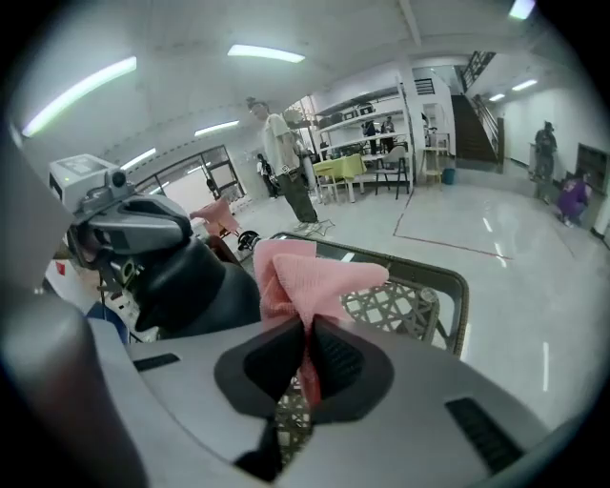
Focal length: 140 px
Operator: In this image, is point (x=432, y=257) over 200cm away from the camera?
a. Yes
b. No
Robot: b.
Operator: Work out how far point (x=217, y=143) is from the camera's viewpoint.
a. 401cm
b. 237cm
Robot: a.
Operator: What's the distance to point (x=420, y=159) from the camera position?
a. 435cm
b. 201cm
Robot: b.
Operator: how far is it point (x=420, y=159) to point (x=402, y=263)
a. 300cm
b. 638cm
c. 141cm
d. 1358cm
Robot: a.
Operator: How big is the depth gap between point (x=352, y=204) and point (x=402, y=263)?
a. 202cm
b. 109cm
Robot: a.
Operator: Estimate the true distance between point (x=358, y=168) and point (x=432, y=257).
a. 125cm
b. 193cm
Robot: b.
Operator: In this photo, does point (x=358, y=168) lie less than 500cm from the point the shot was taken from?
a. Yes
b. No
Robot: a.
